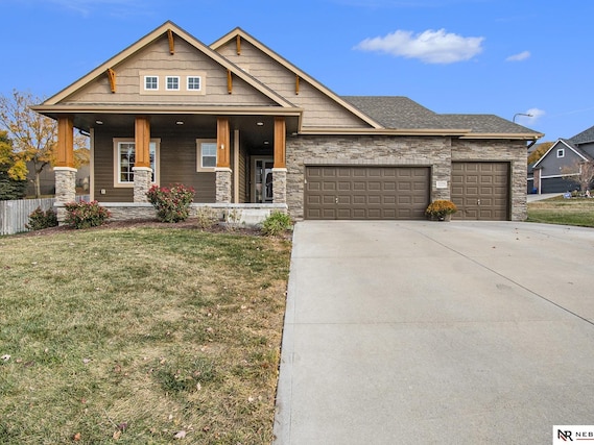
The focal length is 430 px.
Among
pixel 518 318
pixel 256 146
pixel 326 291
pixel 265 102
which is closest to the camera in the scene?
pixel 518 318

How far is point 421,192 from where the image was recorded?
16310 mm

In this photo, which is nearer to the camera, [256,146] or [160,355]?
[160,355]

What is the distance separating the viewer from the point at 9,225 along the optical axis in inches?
620

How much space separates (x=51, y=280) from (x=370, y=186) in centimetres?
1197

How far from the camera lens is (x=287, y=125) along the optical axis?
14990 millimetres

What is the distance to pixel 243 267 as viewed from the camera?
7.46 meters

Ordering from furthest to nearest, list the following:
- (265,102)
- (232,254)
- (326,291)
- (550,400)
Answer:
(265,102)
(232,254)
(326,291)
(550,400)

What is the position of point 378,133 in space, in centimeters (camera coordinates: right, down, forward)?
(298, -325, 1586)

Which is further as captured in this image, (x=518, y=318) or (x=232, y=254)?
(x=232, y=254)

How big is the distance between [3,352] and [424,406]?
374 centimetres

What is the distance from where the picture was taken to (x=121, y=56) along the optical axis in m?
13.9

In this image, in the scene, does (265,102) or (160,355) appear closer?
(160,355)

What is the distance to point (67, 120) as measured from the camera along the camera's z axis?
13.9 m

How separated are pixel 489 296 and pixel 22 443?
17.6 feet

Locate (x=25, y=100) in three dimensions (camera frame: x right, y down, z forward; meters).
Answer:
(-19.30, -8.69, 30.62)

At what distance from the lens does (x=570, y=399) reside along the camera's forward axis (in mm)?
3292

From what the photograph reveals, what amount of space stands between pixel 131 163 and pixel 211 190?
319cm

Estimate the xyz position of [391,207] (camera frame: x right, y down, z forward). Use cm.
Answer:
(356, -55, 1624)

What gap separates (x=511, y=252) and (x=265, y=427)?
742 cm

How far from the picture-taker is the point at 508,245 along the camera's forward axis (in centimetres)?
961

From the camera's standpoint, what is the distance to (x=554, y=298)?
18.9 feet

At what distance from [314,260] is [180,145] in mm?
10217
